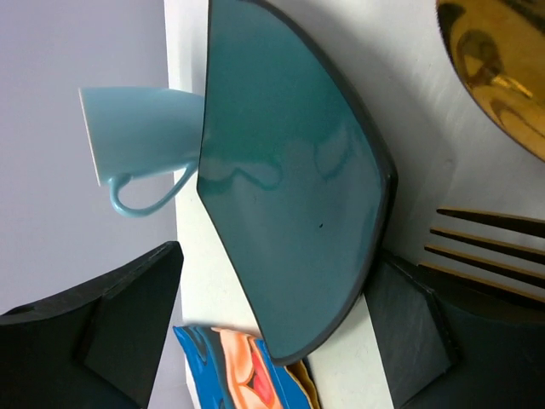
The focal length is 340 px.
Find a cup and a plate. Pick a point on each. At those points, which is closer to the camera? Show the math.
Cup: pixel (140, 137), depth ≈ 27.2 cm
Plate: pixel (289, 170), depth ≈ 17.4 cm
Comparison: 17.4 < 27.2
Closer: plate
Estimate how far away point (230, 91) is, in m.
0.22
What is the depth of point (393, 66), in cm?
12.3
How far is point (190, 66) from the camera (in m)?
0.35
